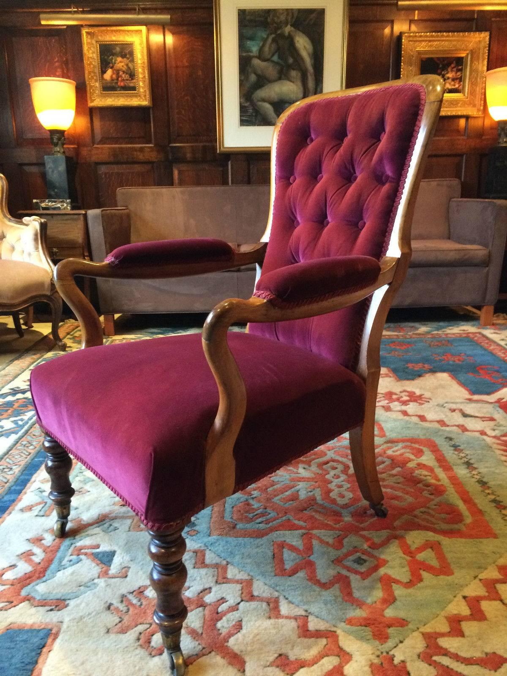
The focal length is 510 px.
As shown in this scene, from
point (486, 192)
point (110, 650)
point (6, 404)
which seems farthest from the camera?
point (486, 192)

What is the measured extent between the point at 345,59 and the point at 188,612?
355 cm

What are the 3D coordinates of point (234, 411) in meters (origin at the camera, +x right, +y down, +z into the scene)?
(-0.03, 0.12, 0.83)

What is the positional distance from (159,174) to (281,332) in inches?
110

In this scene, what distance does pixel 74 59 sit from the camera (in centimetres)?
355

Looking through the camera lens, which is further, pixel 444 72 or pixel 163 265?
pixel 444 72

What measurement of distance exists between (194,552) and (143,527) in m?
0.17

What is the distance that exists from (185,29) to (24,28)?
1.09 metres

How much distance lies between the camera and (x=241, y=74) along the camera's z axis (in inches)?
139

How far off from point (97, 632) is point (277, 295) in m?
0.72

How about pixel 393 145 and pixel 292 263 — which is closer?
pixel 393 145

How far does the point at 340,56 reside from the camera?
3.49 metres

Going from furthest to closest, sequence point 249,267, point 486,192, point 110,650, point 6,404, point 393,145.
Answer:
point 486,192, point 249,267, point 6,404, point 393,145, point 110,650

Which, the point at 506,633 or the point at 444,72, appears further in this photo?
the point at 444,72

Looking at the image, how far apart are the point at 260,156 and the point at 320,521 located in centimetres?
300

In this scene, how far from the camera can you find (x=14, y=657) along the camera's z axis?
92 cm

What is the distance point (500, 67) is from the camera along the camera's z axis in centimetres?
358

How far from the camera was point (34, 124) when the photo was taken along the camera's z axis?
3.63 m

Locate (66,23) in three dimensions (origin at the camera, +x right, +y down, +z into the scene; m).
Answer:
(-1.26, -2.11, 3.45)

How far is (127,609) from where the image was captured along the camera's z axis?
3.34 feet

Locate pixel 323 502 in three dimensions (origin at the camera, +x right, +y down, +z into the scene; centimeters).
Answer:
(19, 44, 137)

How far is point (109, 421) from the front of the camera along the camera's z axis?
33.9 inches

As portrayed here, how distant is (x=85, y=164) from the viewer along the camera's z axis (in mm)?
3684
